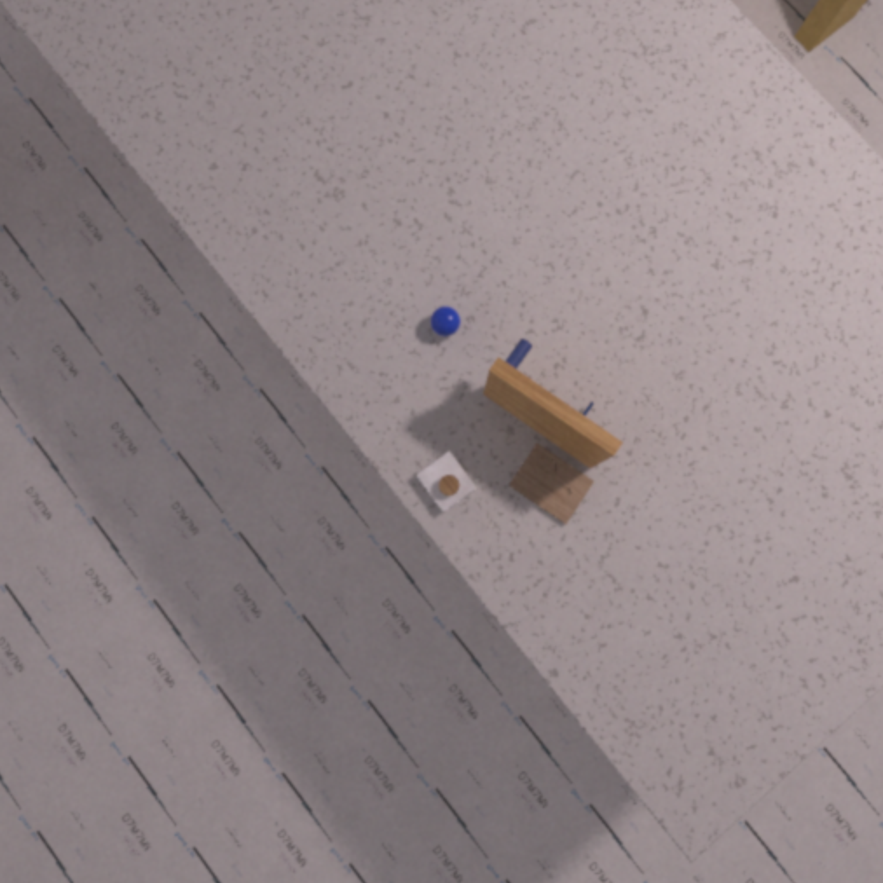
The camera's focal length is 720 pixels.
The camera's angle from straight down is 9 deg.
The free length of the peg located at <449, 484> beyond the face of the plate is 1.4 centimeters.
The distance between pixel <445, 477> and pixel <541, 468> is 13.9 centimeters.
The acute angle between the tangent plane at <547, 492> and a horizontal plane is 0 deg.
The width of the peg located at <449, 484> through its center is 2.9 centimeters.
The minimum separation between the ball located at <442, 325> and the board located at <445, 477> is 16.4 centimeters.
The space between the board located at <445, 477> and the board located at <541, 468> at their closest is 4.5 centimeters.
